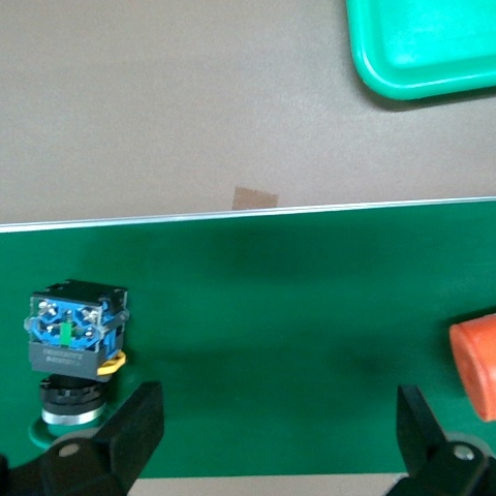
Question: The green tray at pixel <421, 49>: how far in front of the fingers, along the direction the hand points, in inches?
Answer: Looks like 4 in.

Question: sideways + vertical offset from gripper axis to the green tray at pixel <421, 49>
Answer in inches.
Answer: You'd move 3 in to the right and 7 in up.

